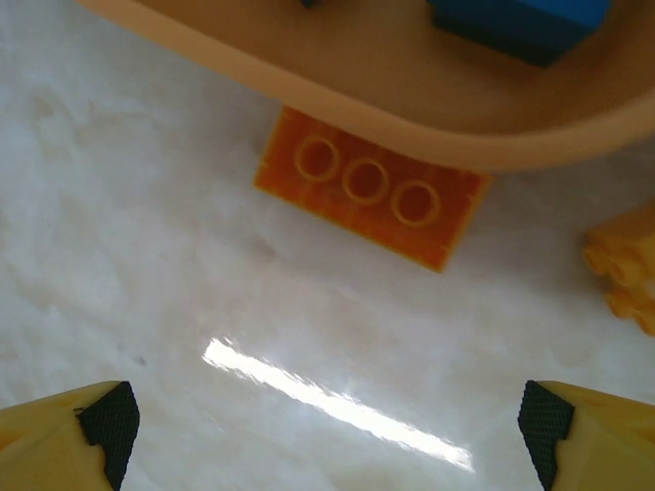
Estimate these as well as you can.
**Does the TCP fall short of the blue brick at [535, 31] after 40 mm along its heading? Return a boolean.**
true

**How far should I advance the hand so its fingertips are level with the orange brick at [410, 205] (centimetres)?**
around 4.5 cm

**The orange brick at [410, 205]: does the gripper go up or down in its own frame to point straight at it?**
up

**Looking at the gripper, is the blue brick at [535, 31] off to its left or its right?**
right

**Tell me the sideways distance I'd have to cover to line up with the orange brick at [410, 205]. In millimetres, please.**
24 mm to the right

